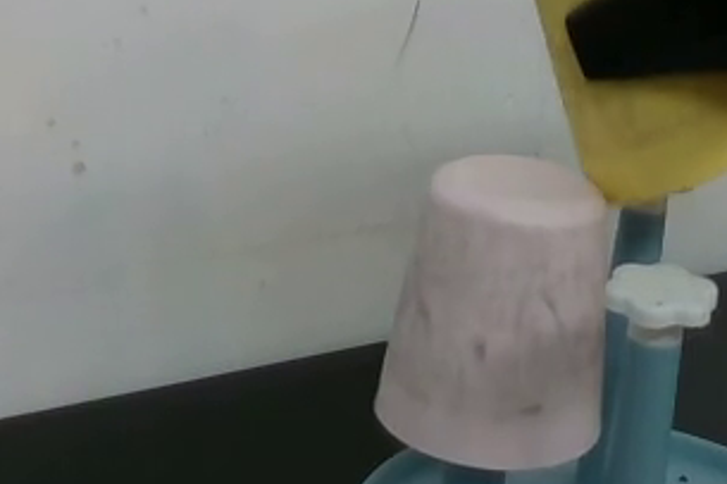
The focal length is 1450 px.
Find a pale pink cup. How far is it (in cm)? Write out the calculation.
Pixel: (494, 361)
Opposite edges: (485, 467), (500, 155)
Size in the image = sqrt((500 - 485)^2 + (467 - 155)^2) = 312 px
Real size ≈ 10.6 cm
Distance = focal length * real size / size in the image = 1450 * 10.6 / 312 = 49.3 cm
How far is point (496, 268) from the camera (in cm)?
45.9
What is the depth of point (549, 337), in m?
0.465
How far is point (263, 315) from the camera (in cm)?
65.9
